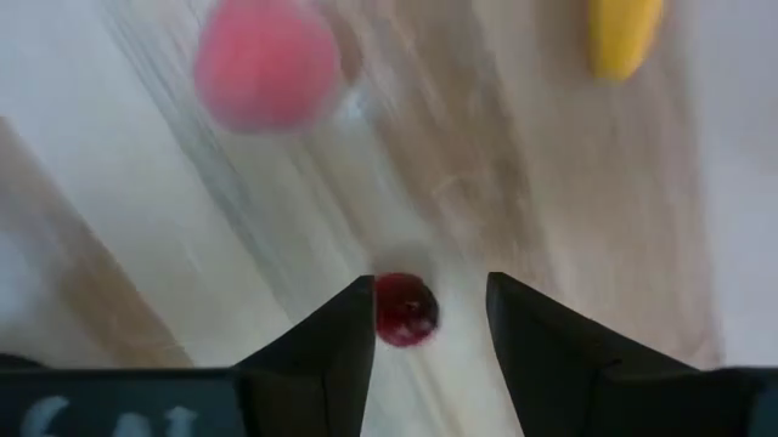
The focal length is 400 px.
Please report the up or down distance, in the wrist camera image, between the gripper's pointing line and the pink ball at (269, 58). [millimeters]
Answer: 60 up
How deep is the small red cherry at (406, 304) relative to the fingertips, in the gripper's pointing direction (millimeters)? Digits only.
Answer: 5
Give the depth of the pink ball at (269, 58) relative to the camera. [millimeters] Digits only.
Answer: 99
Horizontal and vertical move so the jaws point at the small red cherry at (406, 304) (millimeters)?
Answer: 6 left; 7 down
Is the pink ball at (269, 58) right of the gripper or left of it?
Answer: left
